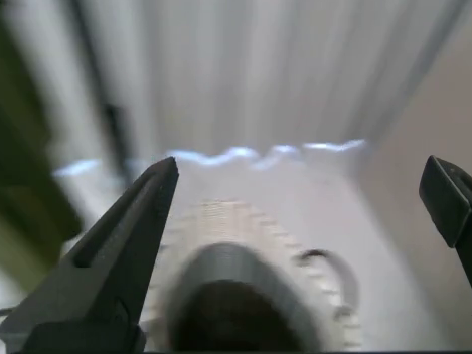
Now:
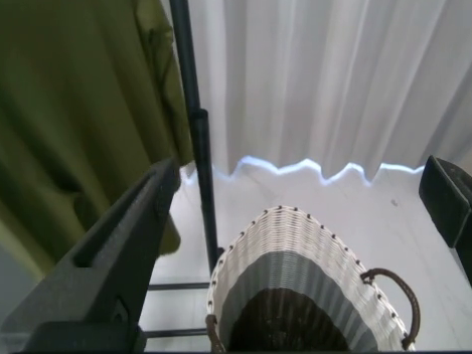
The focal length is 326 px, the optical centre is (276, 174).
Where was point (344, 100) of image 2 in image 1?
[269, 85]
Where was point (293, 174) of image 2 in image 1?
[224, 163]
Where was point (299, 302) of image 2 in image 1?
[238, 290]
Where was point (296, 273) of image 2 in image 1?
[236, 263]
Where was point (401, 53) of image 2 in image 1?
[319, 38]
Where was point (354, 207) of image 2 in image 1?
[287, 190]
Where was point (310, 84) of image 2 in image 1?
[233, 72]
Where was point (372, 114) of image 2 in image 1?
[297, 98]
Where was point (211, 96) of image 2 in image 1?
[128, 87]
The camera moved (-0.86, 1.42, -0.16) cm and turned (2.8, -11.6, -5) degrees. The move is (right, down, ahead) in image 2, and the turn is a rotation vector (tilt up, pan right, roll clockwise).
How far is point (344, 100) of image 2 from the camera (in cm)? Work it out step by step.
Same point in image 1: (269, 85)
Lens distortion: small
With the camera's turn undone = (269, 85) rotated by (-2.8, 11.6, 5) degrees = (342, 103)
Parallax in y = 103 - 100 = 3 px, too small to triangulate
Depth by eye ≈ 116.7 cm
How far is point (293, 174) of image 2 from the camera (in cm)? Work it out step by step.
Same point in image 1: (224, 163)
Lens distortion: small
With the camera's turn undone = (224, 163) rotated by (-2.8, 11.6, 5) degrees = (291, 177)
Parallax in y = 177 - 174 = 3 px, too small to triangulate
Depth by eye ≈ 147.0 cm
